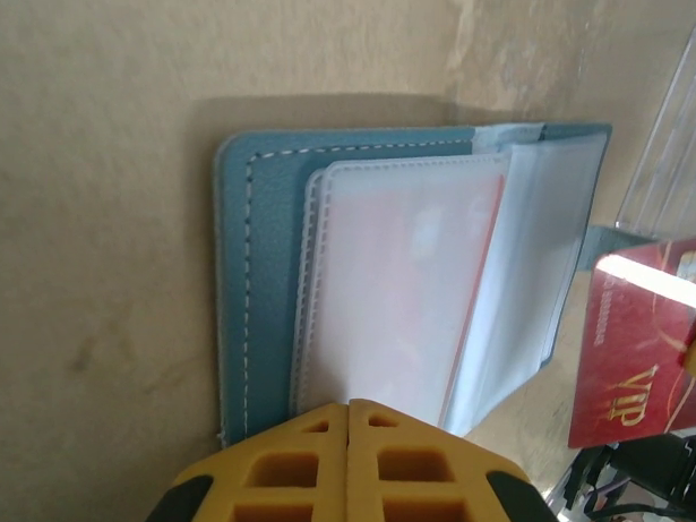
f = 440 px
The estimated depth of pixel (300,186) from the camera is 0.071 m.
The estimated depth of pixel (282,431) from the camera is 0.077 m.
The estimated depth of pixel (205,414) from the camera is 0.077 m.
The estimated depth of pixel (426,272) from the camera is 0.106 m.
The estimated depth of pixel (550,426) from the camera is 0.290 m.
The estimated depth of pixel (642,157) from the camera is 0.230 m.
